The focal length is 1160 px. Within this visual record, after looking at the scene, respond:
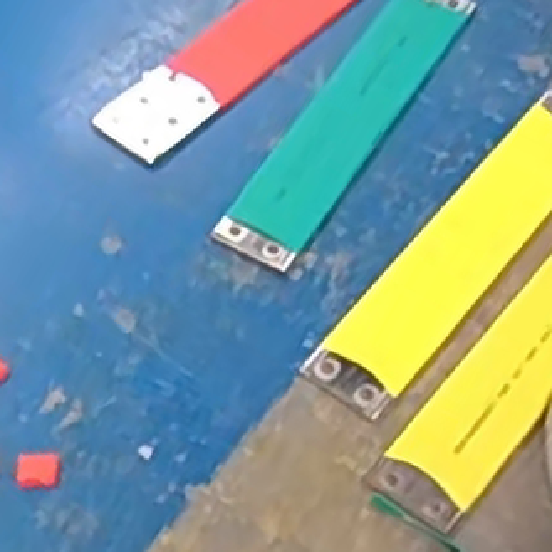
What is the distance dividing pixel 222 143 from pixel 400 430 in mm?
337

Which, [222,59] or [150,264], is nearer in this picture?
[150,264]

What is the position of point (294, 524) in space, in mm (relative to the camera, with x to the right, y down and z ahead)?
(14, 193, 894)

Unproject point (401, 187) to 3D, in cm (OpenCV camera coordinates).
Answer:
(11.4, -8.0, 107.6)

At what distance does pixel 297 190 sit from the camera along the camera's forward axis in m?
1.079

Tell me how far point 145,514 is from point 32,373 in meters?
0.158

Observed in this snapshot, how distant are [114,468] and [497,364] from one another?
1.071ft

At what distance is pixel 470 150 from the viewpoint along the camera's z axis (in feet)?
3.645

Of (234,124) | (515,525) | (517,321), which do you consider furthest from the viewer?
(234,124)

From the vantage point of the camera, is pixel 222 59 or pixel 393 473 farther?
pixel 222 59

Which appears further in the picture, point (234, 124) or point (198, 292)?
point (234, 124)

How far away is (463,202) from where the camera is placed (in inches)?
41.28

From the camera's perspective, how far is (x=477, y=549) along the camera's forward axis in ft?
2.865

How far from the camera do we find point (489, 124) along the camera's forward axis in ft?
3.700

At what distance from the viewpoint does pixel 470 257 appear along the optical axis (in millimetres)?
1022

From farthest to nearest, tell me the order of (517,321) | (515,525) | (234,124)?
1. (234,124)
2. (517,321)
3. (515,525)

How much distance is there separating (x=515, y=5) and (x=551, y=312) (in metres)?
0.374

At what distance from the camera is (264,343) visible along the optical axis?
98.7 cm

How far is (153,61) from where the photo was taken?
46.16 inches

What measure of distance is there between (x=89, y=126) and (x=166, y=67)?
0.103m

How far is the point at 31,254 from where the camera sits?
1.013 metres

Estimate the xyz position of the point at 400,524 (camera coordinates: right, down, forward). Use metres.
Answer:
(0.096, 0.191, 0.887)

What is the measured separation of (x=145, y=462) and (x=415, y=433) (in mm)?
216
